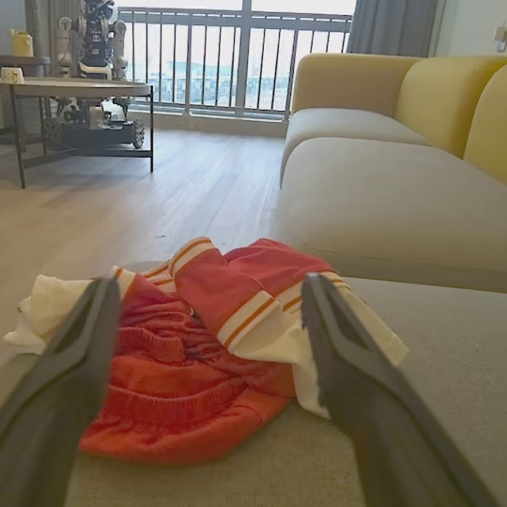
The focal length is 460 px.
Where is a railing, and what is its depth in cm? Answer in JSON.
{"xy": [217, 57], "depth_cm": 394.3}
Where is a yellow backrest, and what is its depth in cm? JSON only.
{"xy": [446, 81], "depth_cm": 186.9}
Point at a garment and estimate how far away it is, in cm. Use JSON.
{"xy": [212, 364], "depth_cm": 32.3}
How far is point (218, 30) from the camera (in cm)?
386.0
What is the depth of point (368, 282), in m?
0.525
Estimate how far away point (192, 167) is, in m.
2.689
